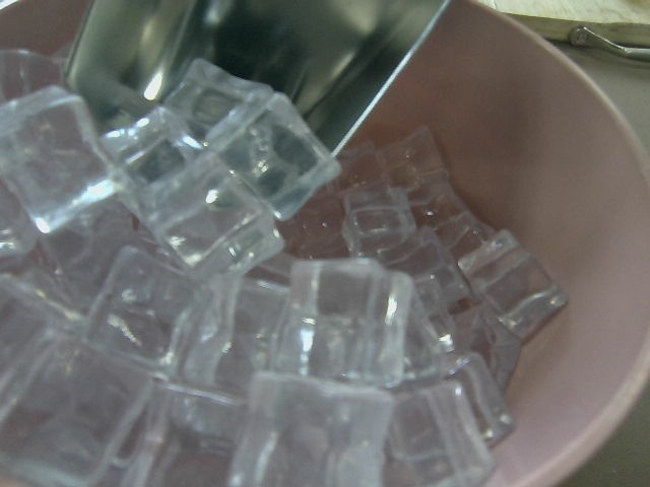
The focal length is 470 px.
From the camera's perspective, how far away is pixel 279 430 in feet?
0.280

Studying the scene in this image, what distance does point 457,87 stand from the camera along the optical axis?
0.651 ft

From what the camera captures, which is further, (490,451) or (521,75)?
(521,75)

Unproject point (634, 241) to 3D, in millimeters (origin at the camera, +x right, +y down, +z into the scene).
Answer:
(91, -1, 139)

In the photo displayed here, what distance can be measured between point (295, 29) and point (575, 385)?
0.415ft

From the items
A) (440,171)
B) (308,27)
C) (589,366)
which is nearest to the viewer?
(589,366)

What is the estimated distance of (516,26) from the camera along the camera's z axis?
174mm

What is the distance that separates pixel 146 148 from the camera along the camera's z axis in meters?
0.115

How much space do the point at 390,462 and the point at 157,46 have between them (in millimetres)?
136

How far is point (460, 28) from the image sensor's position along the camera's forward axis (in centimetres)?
18.4

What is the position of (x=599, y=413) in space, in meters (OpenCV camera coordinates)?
(0.054, 0.033, 0.092)

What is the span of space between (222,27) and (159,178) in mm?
64

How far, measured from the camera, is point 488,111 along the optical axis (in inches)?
7.67

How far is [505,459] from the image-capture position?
96mm

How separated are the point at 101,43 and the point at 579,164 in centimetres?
16.3

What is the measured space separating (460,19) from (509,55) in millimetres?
23

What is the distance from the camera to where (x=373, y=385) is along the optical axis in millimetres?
103

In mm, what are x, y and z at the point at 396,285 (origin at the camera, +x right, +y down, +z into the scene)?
(18, 10, 118)

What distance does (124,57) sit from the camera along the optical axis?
0.480 ft

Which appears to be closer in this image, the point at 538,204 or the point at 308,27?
the point at 308,27

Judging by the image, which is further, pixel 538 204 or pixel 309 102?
pixel 538 204

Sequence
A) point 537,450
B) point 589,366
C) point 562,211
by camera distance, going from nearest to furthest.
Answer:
point 537,450 < point 589,366 < point 562,211
